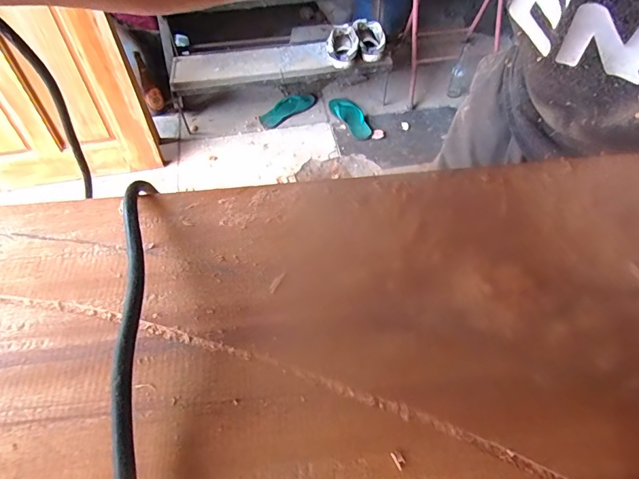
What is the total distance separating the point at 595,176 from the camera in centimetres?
26.5

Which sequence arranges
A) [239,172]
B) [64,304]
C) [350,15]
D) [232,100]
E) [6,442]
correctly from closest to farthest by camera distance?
[6,442] < [64,304] < [239,172] < [232,100] < [350,15]

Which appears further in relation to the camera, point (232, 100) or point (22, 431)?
point (232, 100)

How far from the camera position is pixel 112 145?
1.405 m

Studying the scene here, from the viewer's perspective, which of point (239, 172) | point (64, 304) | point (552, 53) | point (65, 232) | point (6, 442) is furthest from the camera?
point (239, 172)

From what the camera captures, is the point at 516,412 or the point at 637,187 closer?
the point at 516,412

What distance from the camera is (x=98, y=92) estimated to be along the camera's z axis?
4.310 feet

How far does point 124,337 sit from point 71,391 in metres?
0.039

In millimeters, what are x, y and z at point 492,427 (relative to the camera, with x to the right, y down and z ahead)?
(77, 83, 182)

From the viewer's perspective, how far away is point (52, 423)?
0.601 ft

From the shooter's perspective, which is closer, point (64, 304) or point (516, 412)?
point (516, 412)

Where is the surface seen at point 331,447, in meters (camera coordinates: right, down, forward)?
(0.005, 0.090, 0.178)

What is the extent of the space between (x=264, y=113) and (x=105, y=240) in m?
1.551

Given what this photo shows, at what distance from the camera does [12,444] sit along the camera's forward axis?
0.586 ft

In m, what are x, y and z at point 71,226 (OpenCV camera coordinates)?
(-0.149, -0.008, 0.246)

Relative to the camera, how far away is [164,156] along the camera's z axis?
5.022 ft

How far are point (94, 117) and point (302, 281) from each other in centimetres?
147.0

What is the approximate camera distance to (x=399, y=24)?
1.890m

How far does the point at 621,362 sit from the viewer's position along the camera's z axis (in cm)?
19.7

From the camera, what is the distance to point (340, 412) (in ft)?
0.609

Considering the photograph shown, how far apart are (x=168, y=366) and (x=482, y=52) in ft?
7.194

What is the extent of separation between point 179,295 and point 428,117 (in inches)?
63.64

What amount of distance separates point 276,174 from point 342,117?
386mm
